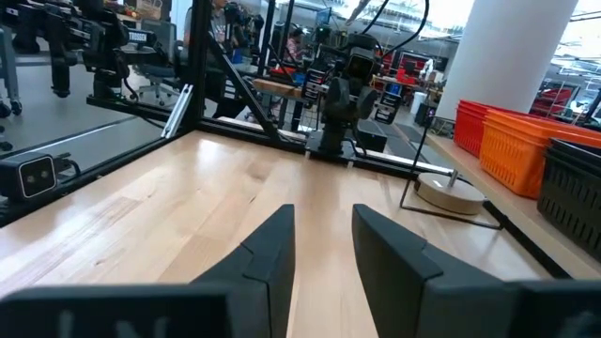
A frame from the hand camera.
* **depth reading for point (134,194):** 43.7cm
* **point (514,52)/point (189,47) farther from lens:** Point (189,47)
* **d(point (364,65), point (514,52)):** 26.5cm
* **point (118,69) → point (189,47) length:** 17.3cm
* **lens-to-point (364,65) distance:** 59.5cm
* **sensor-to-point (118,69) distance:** 70.9cm
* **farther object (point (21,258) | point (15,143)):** Point (15,143)
